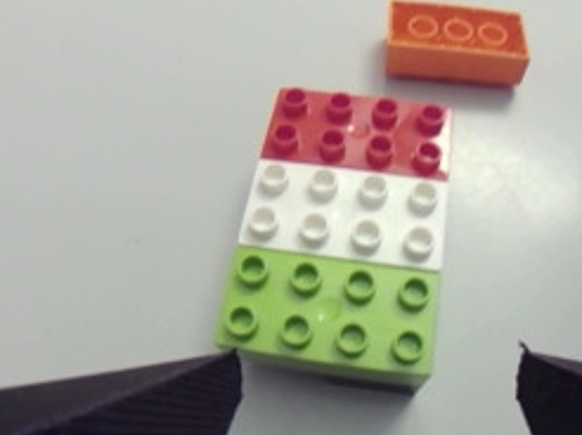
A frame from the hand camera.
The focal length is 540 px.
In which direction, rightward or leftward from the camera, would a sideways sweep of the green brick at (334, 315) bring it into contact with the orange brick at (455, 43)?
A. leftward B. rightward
B. rightward

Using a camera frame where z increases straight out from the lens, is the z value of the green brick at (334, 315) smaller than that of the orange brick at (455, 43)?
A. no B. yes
B. yes

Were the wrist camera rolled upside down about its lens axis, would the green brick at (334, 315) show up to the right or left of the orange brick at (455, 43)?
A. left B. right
B. right

